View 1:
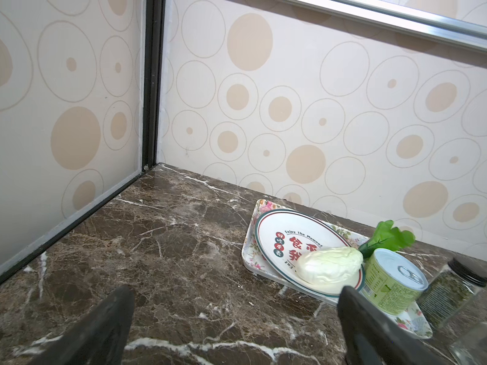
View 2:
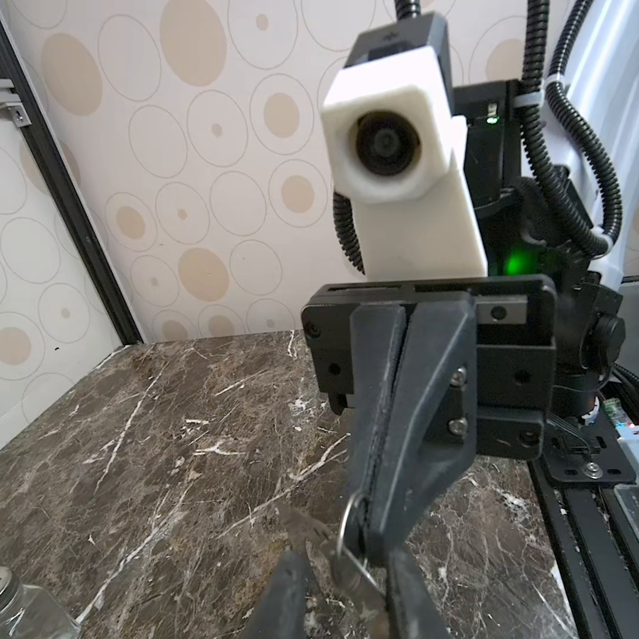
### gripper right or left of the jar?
Right

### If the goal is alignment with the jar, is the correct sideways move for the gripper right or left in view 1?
Right

